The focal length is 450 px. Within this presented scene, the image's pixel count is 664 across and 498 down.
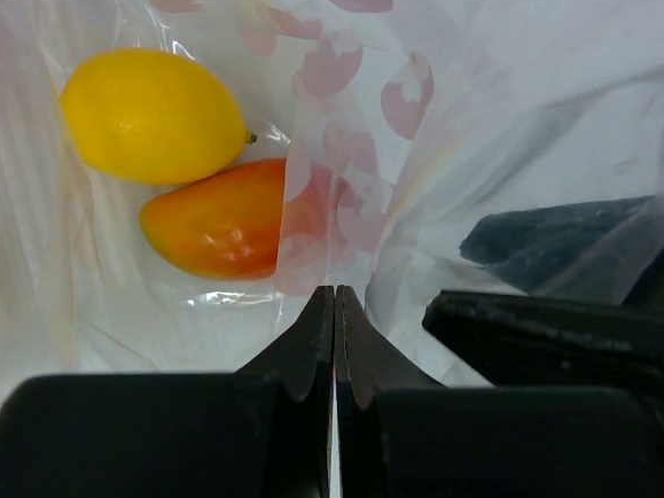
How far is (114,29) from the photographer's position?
24.6 cm

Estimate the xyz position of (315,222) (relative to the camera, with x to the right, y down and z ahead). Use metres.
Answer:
(-0.009, -0.015, 0.254)

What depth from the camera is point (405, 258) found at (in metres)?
0.277

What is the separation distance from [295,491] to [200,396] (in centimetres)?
3.1

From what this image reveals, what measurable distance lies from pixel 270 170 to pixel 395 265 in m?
0.097

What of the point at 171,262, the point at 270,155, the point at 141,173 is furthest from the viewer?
the point at 270,155

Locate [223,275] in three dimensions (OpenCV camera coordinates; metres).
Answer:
(-0.058, 0.014, 0.240)

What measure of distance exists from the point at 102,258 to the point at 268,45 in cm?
15.7

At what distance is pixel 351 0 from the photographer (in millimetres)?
266

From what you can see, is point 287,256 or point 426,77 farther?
point 426,77

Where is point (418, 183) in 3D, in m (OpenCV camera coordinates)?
(0.053, -0.041, 0.278)

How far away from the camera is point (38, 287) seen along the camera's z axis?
24.6cm

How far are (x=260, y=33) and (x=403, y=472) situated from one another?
0.277 m

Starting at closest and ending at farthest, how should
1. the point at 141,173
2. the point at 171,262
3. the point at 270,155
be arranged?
the point at 141,173, the point at 171,262, the point at 270,155

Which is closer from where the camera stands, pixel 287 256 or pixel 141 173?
pixel 141 173

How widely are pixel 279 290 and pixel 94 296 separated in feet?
0.342

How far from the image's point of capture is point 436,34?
0.277m

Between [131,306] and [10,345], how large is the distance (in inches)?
2.58

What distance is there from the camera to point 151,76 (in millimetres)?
200

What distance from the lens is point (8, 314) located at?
0.242 m

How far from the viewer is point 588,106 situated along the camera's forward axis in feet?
0.888

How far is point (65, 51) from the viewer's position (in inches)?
9.51

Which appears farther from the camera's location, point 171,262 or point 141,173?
point 171,262
